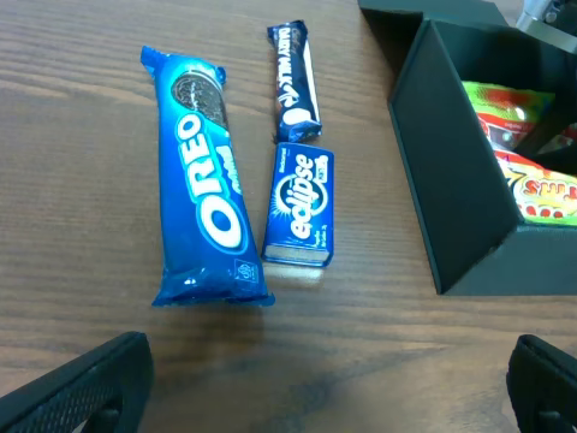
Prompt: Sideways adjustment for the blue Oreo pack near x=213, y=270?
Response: left: 2.1 in

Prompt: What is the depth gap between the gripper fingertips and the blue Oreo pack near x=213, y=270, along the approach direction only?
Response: 3.2 in

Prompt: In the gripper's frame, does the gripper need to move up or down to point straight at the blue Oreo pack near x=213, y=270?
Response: down

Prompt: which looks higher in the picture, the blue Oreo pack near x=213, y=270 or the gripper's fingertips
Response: the blue Oreo pack near x=213, y=270

